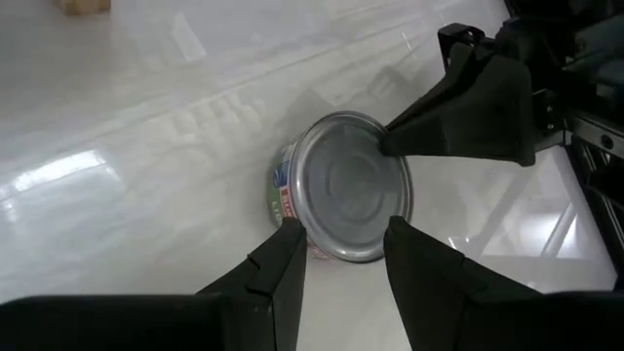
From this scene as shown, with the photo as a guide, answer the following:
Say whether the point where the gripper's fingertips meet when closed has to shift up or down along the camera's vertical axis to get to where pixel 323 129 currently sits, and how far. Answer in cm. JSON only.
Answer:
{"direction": "up", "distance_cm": 4.7}

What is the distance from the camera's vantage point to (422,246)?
0.263 ft

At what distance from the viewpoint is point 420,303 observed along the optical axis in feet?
0.25

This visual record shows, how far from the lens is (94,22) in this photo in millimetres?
158

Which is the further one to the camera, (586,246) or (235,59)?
(586,246)

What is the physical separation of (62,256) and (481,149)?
0.21 meters

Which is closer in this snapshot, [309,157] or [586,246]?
[309,157]

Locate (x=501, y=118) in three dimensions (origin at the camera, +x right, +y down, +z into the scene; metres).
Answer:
(0.099, -0.032, 0.167)

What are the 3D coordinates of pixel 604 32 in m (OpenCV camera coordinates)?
(0.142, -0.072, 0.154)

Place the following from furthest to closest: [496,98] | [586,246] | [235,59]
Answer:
1. [586,246]
2. [235,59]
3. [496,98]

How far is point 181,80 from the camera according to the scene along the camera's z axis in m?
0.18

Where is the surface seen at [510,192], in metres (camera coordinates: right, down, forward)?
(0.227, 0.016, 0.363)

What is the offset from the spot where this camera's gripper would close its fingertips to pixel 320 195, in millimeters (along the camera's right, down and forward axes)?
(-7, -10, 56)

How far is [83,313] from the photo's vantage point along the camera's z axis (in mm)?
35

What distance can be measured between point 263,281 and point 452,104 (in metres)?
0.16

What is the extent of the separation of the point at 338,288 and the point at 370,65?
7.19 inches

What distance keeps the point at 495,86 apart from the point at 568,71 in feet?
0.12

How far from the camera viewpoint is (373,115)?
0.26 metres

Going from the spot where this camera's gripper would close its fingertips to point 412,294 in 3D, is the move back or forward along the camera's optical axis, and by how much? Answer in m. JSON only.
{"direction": "back", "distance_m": 0.028}

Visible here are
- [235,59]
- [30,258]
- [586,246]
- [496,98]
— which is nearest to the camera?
[30,258]

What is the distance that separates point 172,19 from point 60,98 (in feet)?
0.24

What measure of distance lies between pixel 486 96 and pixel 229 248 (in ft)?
0.53

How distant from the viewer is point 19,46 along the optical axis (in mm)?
140

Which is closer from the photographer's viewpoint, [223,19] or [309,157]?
[309,157]

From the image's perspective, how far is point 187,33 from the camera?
18.5cm

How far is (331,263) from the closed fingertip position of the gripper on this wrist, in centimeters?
10.9

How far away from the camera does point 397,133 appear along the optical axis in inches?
7.56
